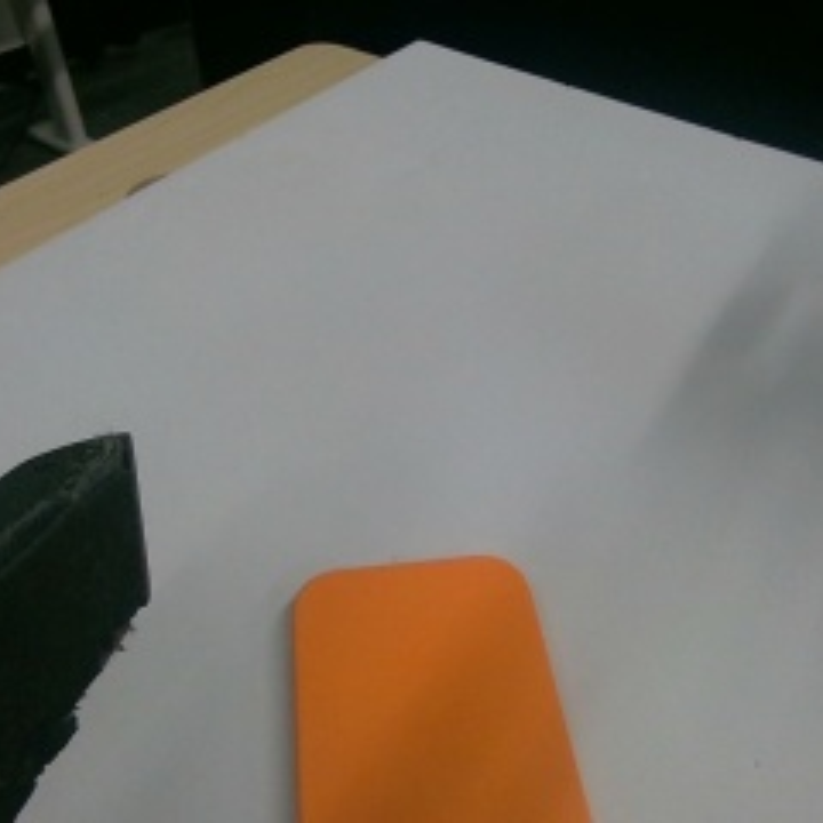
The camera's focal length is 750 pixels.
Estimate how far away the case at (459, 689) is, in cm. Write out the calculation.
True size ≈ 7.5 cm
Edge pixels: (293, 689), (557, 689)
Apparent size = 557 − 293 = 264 px
Distance = focal length × true size / apparent size = 750 × 7.5 / 264 = 21.3 cm
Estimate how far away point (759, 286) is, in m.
0.375
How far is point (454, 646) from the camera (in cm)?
22.1
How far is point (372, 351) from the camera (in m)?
0.326
